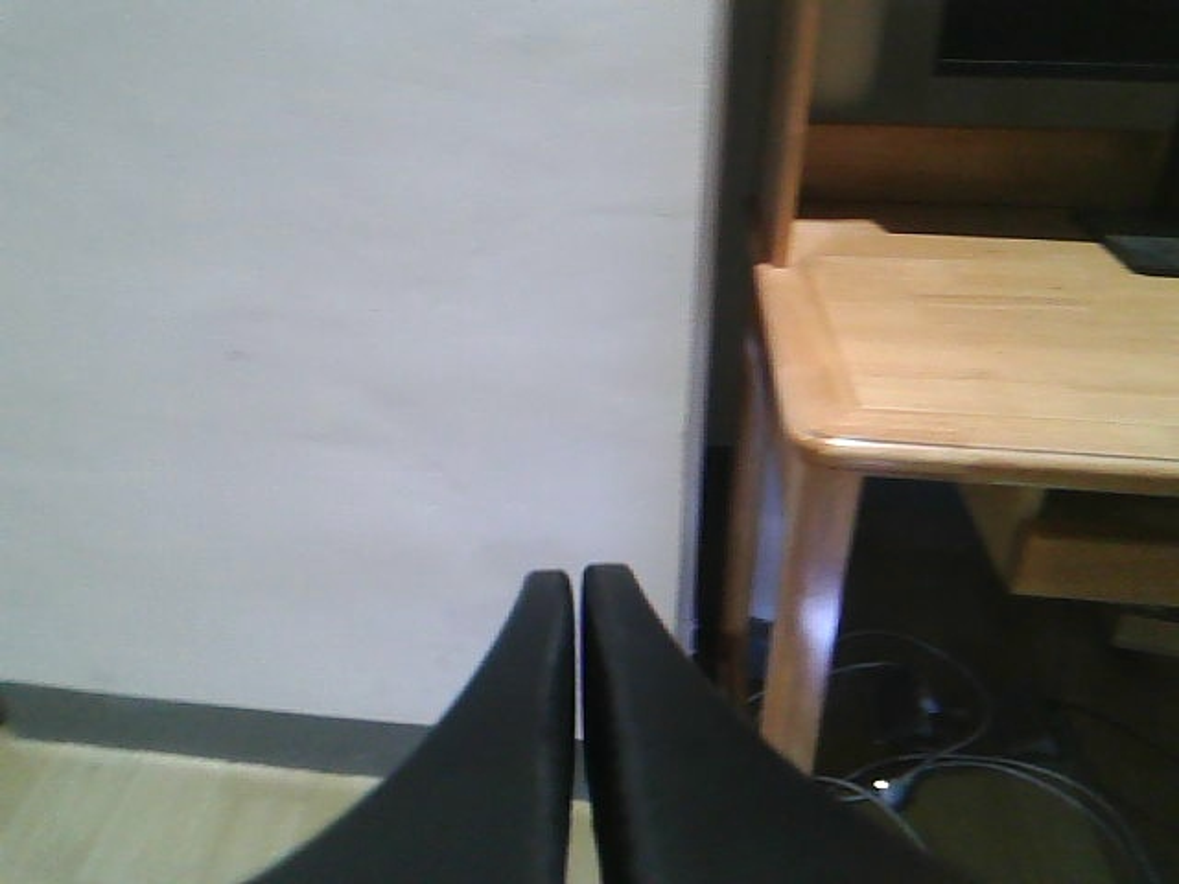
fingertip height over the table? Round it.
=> 8 inches
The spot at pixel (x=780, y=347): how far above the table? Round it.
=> 0 inches
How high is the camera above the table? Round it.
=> 11 inches
